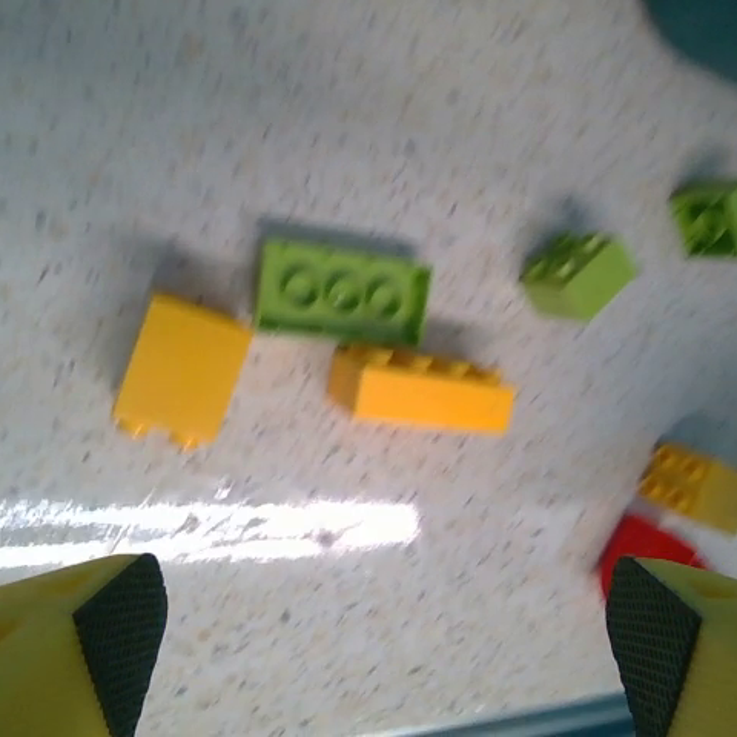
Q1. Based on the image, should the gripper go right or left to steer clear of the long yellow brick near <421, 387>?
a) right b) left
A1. b

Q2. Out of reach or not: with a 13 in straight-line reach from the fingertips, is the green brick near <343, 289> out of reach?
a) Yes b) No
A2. b

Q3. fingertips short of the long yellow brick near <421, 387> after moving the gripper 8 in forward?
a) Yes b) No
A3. b

